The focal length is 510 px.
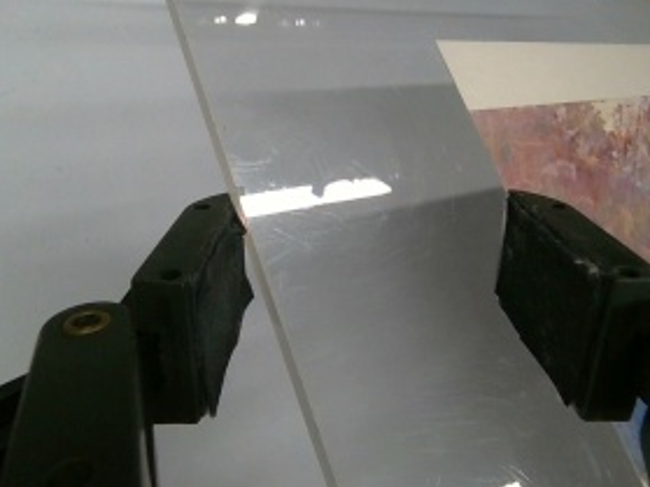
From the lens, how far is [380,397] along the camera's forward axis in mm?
160

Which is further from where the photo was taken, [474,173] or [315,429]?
[474,173]

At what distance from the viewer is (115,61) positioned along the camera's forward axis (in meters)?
0.166

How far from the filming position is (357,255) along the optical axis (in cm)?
17.8

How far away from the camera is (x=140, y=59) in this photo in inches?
6.69

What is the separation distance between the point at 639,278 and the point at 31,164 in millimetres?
149

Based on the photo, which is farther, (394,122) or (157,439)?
(394,122)

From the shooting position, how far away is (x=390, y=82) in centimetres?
21.7

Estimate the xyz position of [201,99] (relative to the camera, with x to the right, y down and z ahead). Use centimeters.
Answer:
(-4.2, -5.0, 17.4)

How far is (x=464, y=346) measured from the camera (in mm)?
172

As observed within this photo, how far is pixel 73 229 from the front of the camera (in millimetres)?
142

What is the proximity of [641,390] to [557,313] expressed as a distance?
16 mm

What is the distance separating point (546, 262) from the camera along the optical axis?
84 mm

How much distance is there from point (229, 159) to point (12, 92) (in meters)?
0.065

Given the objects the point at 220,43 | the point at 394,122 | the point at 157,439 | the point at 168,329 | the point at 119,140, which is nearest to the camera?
the point at 168,329

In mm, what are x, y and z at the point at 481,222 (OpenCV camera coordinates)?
(64, -9, 207)

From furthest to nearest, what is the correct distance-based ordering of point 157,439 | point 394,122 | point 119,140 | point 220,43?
point 394,122, point 220,43, point 119,140, point 157,439

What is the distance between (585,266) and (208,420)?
10.5 centimetres

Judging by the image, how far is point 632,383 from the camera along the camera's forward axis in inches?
2.92

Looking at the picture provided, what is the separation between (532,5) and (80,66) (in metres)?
0.252

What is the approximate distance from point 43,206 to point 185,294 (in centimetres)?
9.1

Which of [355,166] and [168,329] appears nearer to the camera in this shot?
[168,329]

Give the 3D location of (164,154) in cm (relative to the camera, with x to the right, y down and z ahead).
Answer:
(-5.1, -2.8, 16.1)
